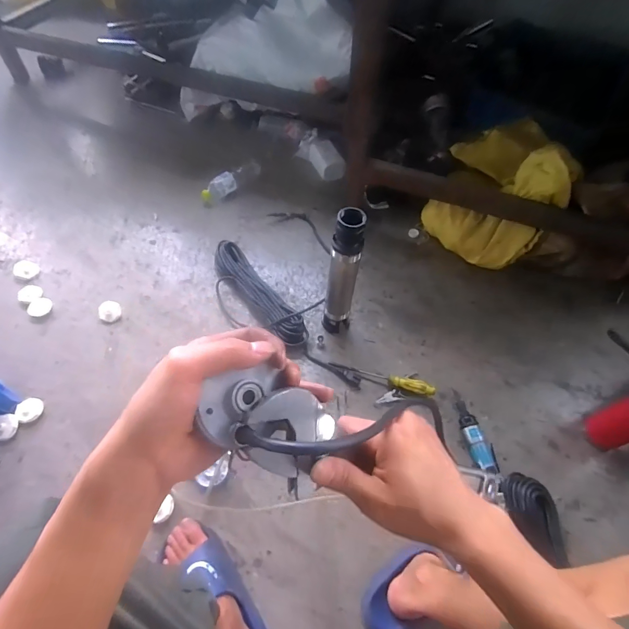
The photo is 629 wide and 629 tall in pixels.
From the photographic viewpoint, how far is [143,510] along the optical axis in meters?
0.25

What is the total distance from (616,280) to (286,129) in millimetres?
1312

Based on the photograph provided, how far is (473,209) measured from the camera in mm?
1143

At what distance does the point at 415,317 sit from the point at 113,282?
891mm

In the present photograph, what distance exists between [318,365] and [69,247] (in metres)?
0.88

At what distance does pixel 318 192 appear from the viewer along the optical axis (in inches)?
54.32

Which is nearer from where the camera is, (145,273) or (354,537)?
(354,537)

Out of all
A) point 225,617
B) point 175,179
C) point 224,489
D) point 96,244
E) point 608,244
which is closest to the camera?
point 225,617

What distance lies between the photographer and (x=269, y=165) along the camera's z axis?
1454mm

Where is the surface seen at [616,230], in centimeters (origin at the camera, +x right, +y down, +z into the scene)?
(85.2, -23.6, 106.7)

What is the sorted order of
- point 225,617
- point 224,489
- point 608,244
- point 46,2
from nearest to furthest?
point 225,617, point 224,489, point 608,244, point 46,2

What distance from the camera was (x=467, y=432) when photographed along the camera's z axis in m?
0.88

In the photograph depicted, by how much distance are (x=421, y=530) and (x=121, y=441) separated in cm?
21.3

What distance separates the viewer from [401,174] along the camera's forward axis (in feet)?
3.83

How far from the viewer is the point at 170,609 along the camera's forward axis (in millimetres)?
360

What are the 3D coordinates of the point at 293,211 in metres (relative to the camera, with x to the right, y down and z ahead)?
(-0.072, -0.360, 1.327)

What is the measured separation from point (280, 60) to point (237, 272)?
2.921 feet

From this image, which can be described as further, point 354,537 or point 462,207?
point 462,207

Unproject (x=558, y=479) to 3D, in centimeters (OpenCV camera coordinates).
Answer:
(55.0, 37.2, 85.3)

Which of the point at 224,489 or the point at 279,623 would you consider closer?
the point at 279,623

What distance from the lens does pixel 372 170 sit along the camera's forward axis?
1.16 meters

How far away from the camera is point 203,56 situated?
1.47 meters

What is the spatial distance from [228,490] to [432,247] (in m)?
0.95
